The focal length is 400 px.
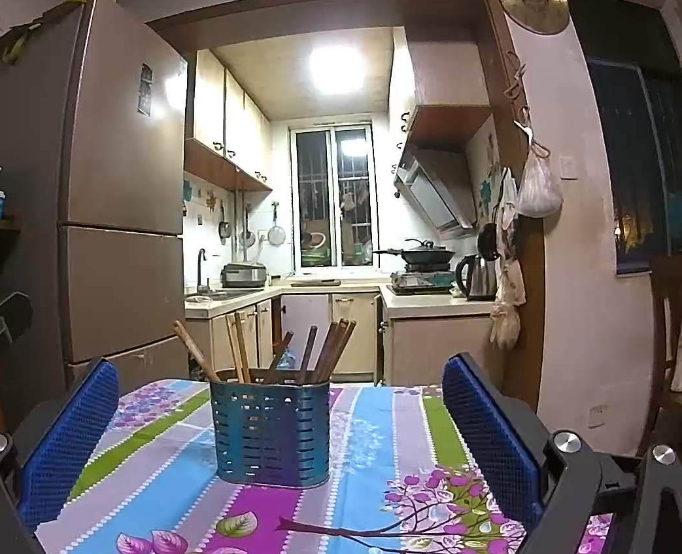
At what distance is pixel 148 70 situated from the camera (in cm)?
107.1

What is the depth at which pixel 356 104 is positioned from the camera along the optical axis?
3328 millimetres

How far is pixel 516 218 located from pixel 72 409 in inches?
60.87

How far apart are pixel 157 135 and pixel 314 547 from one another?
1238 mm

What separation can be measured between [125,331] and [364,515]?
90.3cm

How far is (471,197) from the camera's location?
7.401 ft

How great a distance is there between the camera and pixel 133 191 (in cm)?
104.4

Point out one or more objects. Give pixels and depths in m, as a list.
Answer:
- holder [271, 432]: 0.450 m
- fridge [124, 200]: 1.010 m

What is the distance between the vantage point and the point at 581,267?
4.443 feet

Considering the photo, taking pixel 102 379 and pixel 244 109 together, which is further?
pixel 244 109

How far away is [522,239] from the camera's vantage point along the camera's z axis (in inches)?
56.94

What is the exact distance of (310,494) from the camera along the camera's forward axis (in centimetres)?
43.5

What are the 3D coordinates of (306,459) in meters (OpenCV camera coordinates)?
(-0.035, 0.222, 0.454)

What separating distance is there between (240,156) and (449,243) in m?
1.594

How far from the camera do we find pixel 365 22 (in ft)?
5.194

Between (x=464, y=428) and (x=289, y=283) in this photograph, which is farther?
(x=289, y=283)

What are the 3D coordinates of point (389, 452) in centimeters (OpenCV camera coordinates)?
(7.6, 25.3, 54.4)

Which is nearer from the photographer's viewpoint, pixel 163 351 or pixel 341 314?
pixel 163 351
